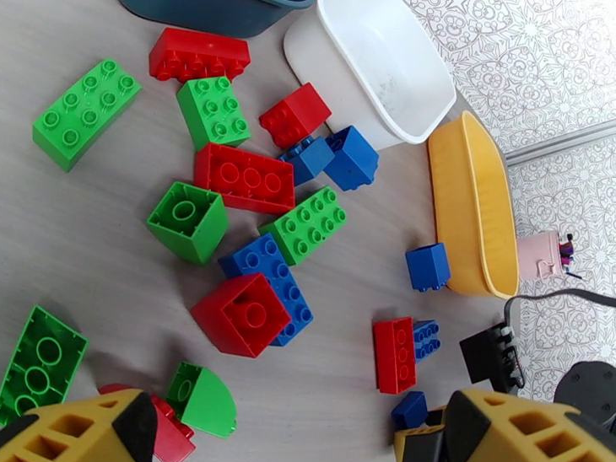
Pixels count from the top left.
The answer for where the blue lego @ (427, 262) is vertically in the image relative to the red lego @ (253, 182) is down.
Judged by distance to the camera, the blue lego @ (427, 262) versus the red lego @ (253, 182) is farther.
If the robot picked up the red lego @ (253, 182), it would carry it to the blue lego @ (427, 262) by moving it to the right in the frame.
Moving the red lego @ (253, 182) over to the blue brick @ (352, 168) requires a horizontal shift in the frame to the right.
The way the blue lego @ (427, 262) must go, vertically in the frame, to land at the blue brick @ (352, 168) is up.
